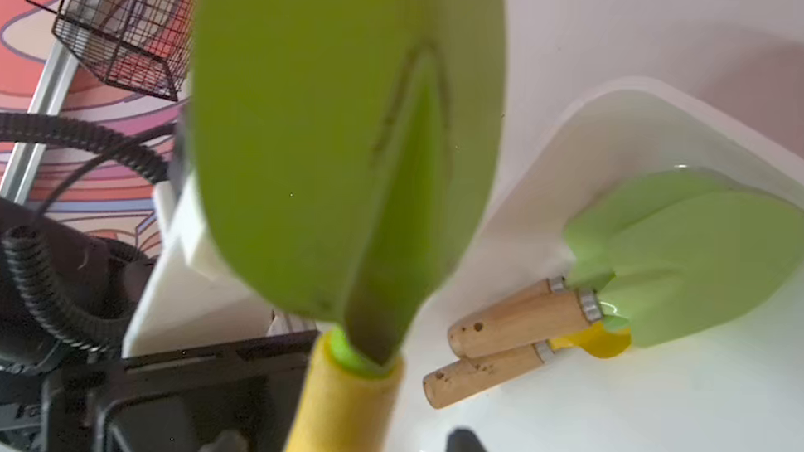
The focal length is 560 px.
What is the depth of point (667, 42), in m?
0.380
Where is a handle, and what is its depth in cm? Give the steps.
Location: (460, 378)
Endpoints: (425, 394), (540, 346)
Size in pixels = √((540 - 425)² + (394 - 346)²) = 125 px
Real size ≈ 8.1 cm
Distance from the camera = focal length · real size / size in pixels = 560 · 8.1 / 125 = 36.3 cm
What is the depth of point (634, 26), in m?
0.412
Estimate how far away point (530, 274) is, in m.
0.397
